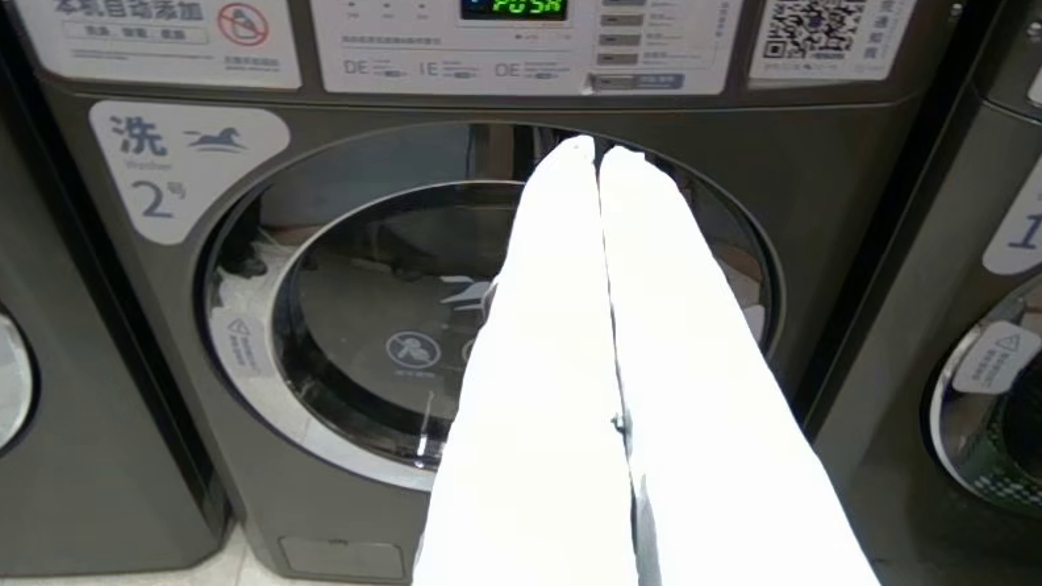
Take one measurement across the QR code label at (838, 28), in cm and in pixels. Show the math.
Actual span ≈ 10.1 cm
Edge pixels: (761, 28), (905, 28)
Apparent span = 905 − 761 = 144 px
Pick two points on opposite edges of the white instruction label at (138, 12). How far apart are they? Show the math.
Actual span ≈ 18.5 cm
Edge pixels: (15, 4), (290, 22)
Apparent span = √((290 − 15)² + (22 − 4)²) = 276 px
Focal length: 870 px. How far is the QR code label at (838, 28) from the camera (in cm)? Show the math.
Distance = focal length × actual span ÷ apparent span = 870 × 10.1 ÷ 144 = 61.0 cm
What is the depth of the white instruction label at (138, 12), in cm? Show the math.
Distance = focal length × actual span ÷ apparent span = 870 × 18.5 ÷ 276 = 58.3 cm
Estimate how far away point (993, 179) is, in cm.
67.3
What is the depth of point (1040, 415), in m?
0.874
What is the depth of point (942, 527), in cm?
104.7
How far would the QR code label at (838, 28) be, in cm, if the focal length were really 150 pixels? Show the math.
Distance = focal length × actual span ÷ apparent span = 150 × 10.1 ÷ 144 = 10.5 cm
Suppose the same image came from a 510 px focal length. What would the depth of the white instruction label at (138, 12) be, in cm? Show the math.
Distance = focal length × actual span ÷ apparent span = 510 × 18.5 ÷ 276 = 34.2 cm
